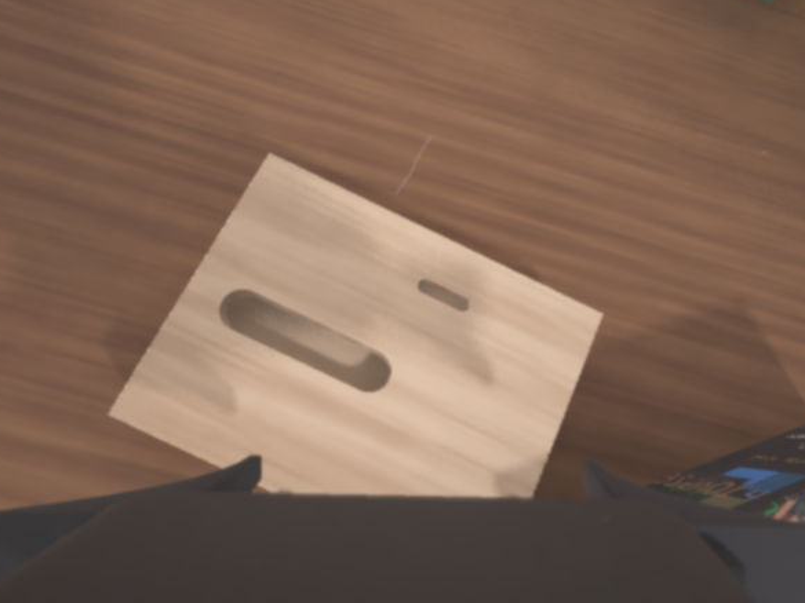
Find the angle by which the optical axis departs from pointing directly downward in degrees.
12

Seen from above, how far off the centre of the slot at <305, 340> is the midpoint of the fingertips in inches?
2

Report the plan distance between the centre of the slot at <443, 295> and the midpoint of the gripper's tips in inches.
2

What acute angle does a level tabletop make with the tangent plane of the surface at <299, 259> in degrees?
0

